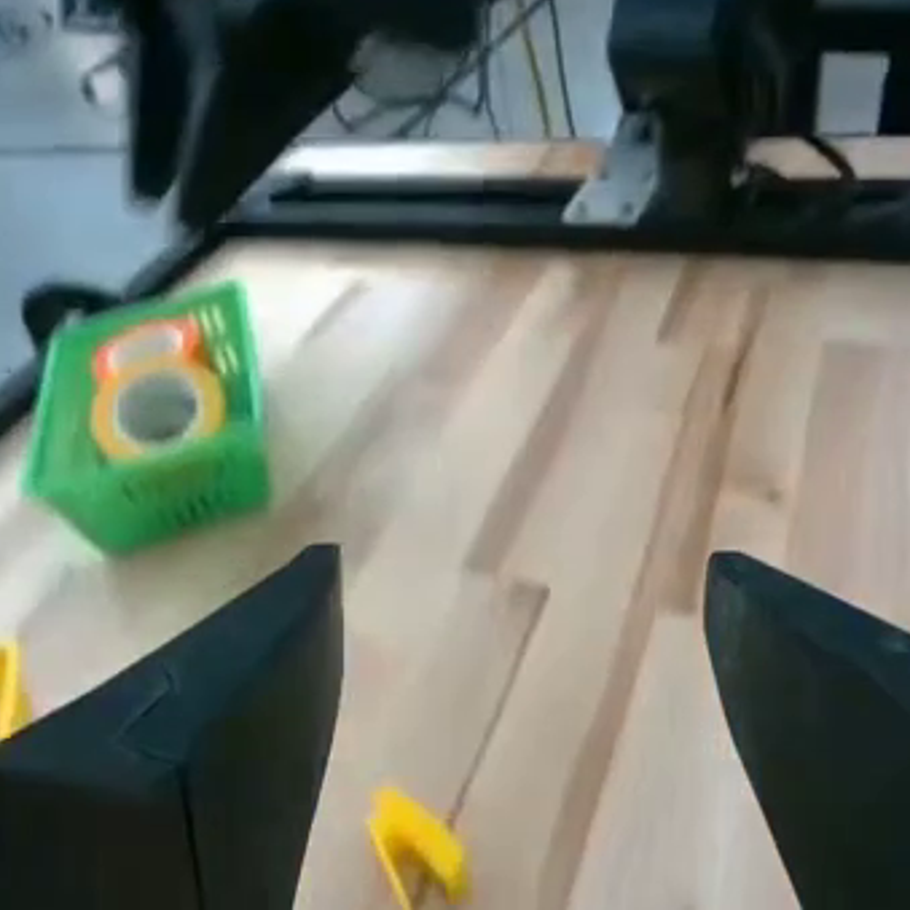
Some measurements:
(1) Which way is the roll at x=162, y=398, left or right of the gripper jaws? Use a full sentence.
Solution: To reach the roll at x=162, y=398, the hand has to go left.
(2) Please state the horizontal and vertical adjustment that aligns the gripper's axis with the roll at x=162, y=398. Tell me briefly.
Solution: It's 153 mm left and 75 mm down.
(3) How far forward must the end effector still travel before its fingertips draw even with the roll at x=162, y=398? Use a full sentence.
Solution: The gripper's remaining advance to be level with the roll at x=162, y=398 is 314 mm.
